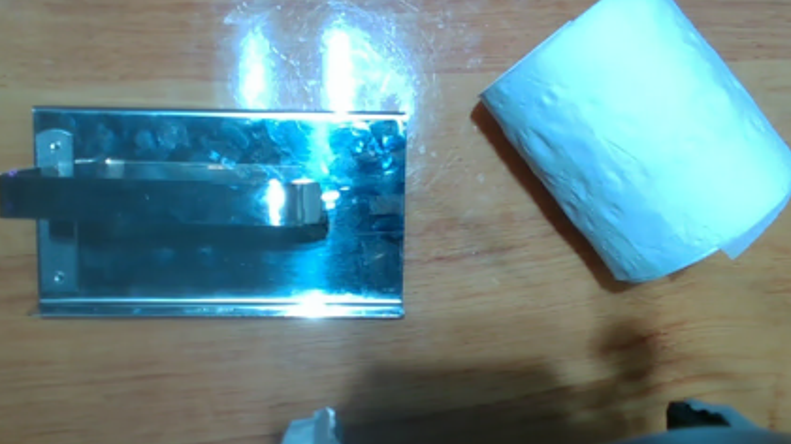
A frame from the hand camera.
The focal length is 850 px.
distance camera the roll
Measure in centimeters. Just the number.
33.9
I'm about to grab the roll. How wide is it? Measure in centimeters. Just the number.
11.7
